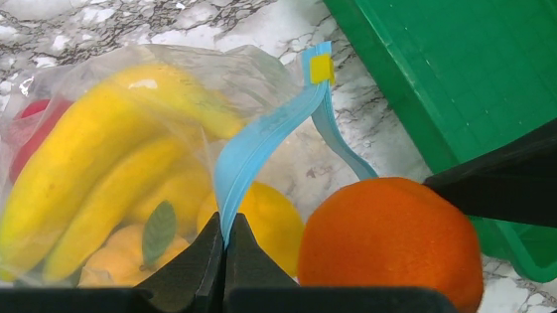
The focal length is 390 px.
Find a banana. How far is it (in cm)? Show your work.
Pixel: (143, 167)
Edges: (92, 190), (122, 218)
Size in pixels = √((122 − 92)² + (218 − 190)²) = 41 px
Physical size ≈ 2.5 cm
Depth = focal length × physical size ÷ size in pixels = 390 × 2.5 ÷ 41 = 23.8 cm
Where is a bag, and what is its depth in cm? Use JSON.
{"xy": [126, 144], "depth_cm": 22.4}
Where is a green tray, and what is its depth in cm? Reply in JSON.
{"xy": [455, 27], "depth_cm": 39.0}
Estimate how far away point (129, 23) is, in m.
0.35
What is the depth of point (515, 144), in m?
0.14
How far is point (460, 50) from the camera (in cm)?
38.7
